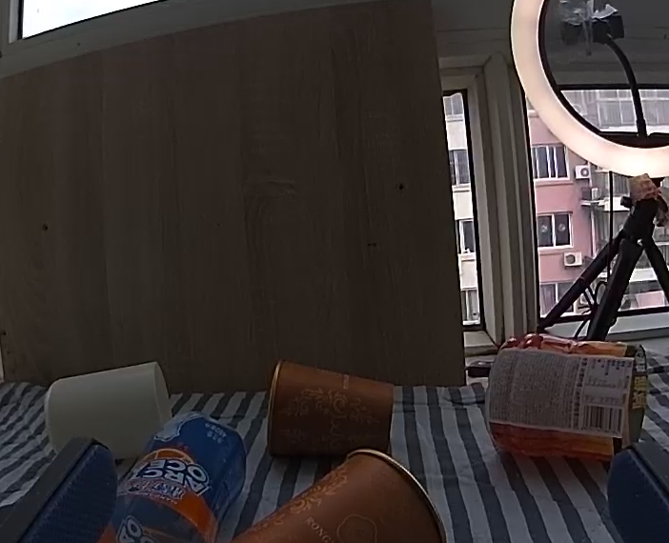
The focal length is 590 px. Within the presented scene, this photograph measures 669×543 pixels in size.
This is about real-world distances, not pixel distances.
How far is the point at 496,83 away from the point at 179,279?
40.4 cm

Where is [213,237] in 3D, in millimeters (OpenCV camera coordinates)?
(-126, -35, 608)

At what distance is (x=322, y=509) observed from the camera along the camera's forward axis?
9.52 inches

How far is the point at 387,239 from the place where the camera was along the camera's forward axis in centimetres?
58.1

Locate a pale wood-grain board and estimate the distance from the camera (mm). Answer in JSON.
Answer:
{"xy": [224, 194], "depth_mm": 606}

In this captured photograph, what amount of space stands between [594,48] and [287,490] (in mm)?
511

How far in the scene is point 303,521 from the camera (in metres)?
0.24

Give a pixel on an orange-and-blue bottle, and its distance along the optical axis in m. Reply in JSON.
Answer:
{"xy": [176, 509], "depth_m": 0.257}

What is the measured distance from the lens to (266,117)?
0.60m

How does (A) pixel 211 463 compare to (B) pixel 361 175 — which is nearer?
(A) pixel 211 463

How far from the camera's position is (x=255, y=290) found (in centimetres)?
60.2

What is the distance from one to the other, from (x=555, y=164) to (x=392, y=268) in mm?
252

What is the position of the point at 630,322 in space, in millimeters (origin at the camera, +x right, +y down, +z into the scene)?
(358, 62, 648)

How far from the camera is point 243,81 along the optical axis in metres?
0.60

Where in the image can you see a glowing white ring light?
[636, 47]

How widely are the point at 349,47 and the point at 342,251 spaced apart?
0.22 metres

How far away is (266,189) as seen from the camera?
0.60 m

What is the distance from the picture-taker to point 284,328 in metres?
0.60

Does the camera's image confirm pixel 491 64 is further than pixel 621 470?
Yes

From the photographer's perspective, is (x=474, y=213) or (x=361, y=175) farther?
(x=474, y=213)
